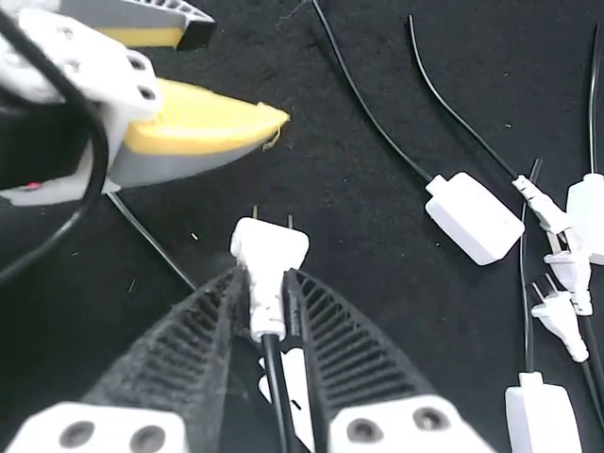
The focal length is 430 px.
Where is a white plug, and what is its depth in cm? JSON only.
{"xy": [468, 212], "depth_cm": 23.6}
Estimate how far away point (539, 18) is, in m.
0.296
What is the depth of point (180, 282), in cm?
21.8
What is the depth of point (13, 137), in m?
0.085
